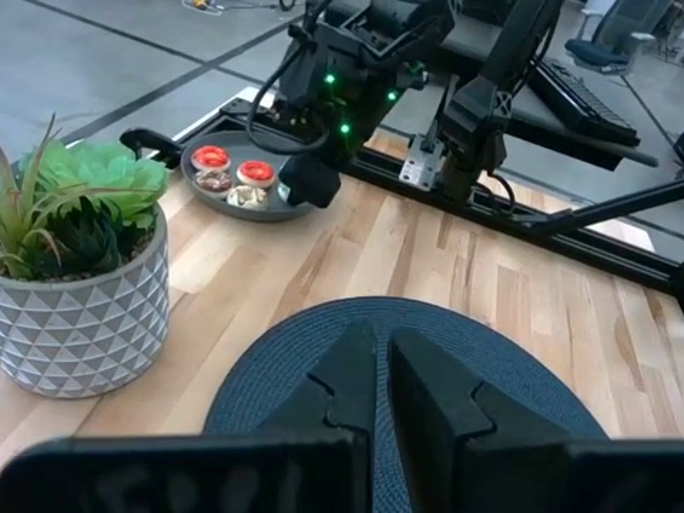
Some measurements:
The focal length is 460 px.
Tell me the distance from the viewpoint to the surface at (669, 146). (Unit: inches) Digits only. 138.6
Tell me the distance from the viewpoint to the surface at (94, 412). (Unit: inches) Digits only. 13.7
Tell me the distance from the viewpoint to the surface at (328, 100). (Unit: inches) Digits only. 19.1
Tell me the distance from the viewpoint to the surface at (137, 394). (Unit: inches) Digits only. 14.4
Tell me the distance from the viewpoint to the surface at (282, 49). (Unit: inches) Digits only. 142.2
